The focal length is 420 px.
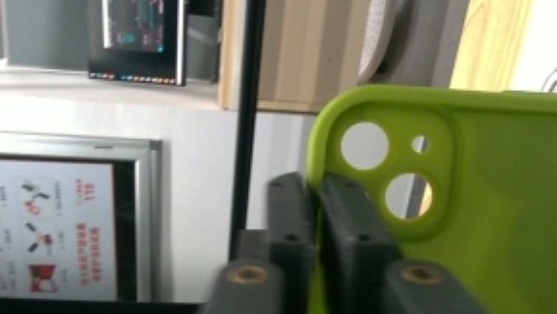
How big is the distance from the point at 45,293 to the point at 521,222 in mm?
1490

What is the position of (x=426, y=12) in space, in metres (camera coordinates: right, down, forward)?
(0.541, -0.525, 1.570)

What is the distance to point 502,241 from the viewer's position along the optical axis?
132mm

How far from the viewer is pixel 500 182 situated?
12.9 cm

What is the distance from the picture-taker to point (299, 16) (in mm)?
1251

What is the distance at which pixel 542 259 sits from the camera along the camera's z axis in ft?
0.42

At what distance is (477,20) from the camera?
12.65 inches

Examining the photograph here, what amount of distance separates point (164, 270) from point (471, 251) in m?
1.34

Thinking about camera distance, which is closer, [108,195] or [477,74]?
[477,74]

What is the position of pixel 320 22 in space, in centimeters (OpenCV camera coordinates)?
(12.5, -39.9, 127.3)

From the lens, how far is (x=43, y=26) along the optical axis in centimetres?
170.2

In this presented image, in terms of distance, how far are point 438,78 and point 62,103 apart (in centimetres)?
121.8

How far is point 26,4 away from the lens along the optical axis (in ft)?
5.49

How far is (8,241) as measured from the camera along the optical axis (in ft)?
4.04

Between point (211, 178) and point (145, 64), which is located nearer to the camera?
point (211, 178)

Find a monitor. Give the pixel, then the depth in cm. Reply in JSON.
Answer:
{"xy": [141, 16], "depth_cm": 156.8}

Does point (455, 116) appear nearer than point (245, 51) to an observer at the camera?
Yes

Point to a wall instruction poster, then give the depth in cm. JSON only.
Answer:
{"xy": [4, 222], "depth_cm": 121.7}

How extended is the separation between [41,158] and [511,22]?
4.061 feet
